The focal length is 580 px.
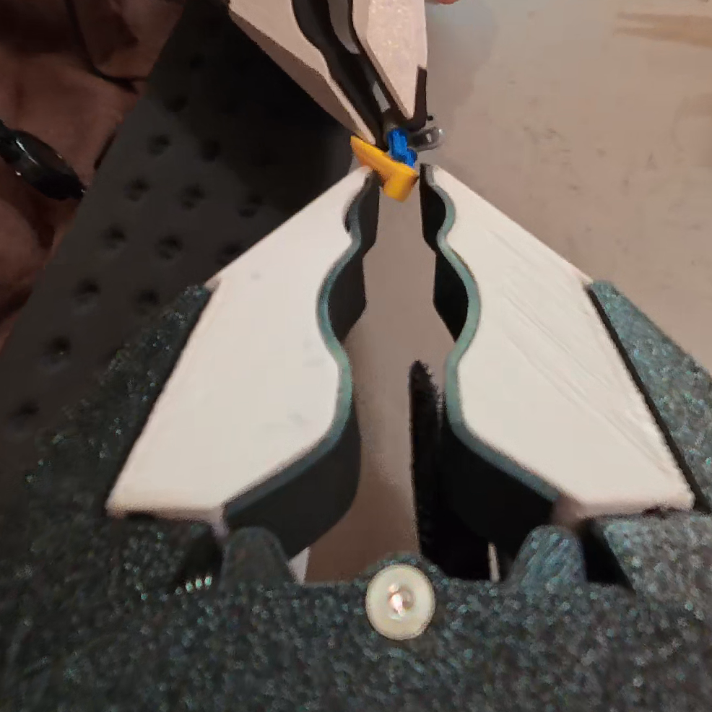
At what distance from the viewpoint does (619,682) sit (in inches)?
2.03

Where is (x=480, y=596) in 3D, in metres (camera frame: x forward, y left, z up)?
(0.057, -0.012, -0.020)

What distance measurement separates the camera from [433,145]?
14.8cm

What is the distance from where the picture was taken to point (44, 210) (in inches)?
10.18

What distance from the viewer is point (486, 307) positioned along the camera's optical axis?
0.09m

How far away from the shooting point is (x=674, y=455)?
0.227 feet

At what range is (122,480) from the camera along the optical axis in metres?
0.07

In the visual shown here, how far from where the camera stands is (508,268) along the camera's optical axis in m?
0.10

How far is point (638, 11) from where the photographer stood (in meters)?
0.22

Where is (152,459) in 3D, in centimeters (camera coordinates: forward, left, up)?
(7.5, 2.3, -1.1)

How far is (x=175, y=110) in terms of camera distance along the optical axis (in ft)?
0.76

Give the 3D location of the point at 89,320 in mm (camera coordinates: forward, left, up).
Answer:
(208, 89, 15)
